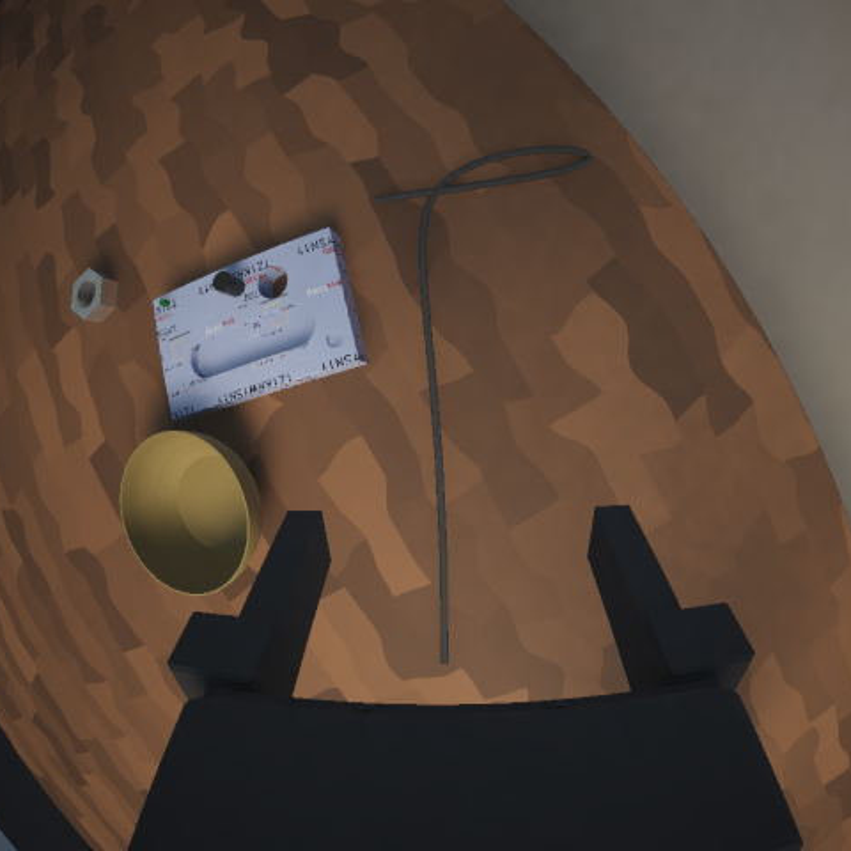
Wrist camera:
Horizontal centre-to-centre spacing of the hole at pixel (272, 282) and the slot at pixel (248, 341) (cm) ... 4.2 centimeters
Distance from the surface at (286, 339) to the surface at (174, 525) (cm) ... 16.8 centimeters
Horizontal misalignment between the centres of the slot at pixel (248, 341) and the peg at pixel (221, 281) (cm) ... 4.0 centimeters
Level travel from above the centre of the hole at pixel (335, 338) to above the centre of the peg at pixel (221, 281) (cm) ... 8.3 centimeters
